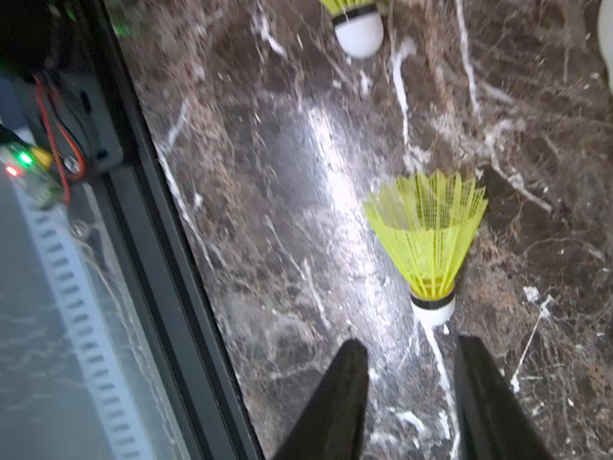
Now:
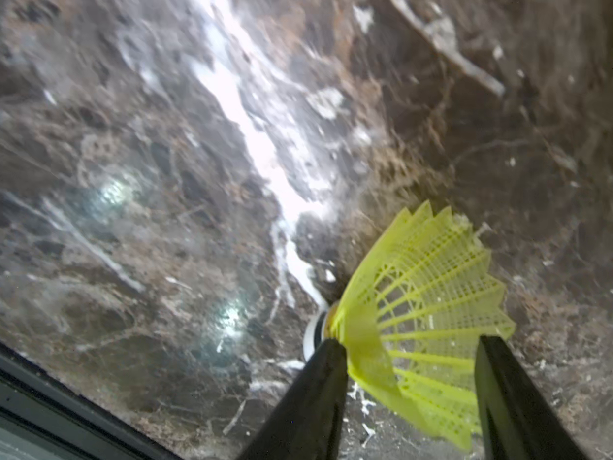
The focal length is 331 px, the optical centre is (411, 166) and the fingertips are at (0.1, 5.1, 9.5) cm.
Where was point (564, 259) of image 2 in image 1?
[612, 332]
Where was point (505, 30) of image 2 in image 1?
[548, 179]
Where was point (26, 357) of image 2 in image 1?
[238, 380]
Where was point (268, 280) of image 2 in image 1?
[406, 329]
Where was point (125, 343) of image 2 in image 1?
[301, 375]
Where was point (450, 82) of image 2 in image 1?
[522, 204]
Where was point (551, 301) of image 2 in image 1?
[610, 374]
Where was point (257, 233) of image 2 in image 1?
[407, 290]
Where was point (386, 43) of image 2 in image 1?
[490, 184]
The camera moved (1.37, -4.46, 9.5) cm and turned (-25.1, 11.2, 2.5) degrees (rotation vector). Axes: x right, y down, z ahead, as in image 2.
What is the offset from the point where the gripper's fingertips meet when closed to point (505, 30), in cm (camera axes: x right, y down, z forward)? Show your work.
In image 1: (548, 179)
Lens distortion: small
Corrected for the turn = (548, 179) rotated by (25.1, -11.2, -2.5) degrees = (482, 25)
Parallax in x = 482 - 505 = -23 px
Pixels from centre = 482 - 411 = 71 px
Depth = (focal length * move right - pixels from centre * move ahead) / parallax = (331 * 1.37 - 71 * 9.5) / (-23) = (453.47 - 674.5) / (-23) = -221.03 / (-23) = 9.6 cm
Right of the camera: about 2.7 cm
Down from the camera: about -3.7 cm
From the fingertips = (right, down, depth) - fingertips = (2.7, -3.7, 9.6) - (0.1, 5.1, 9.5) = (2.6, -8.8, 0.1) cm
Between the fingers? no
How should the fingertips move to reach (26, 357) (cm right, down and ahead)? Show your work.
In image 1: (238, 380)
Lens distortion: small
Corrected for the turn = (238, 380) rotated by (25.1, -11.2, -2.5) degrees = (191, 232)
Parallax in x = 191 - 26 = 165 px
Pixels from centre = 191 - 411 = -220 px
Depth = (focal length * move right - pixels from centre * move ahead) / parallax = (331 * 1.37 - (-220) * 9.5) / 165 = (453.47 - (-2090)) / 165 = 2543.47 / 165 = 15.4 cm
Right of the camera: about -18.0 cm
Down from the camera: about 8.3 cm
From the fingertips = (right, down, depth) - fingertips = (-18.0, 8.3, 15.4) - (0.1, 5.1, 9.5) = (-18.1, 3.2, 5.9) cm
Between the fingers? no
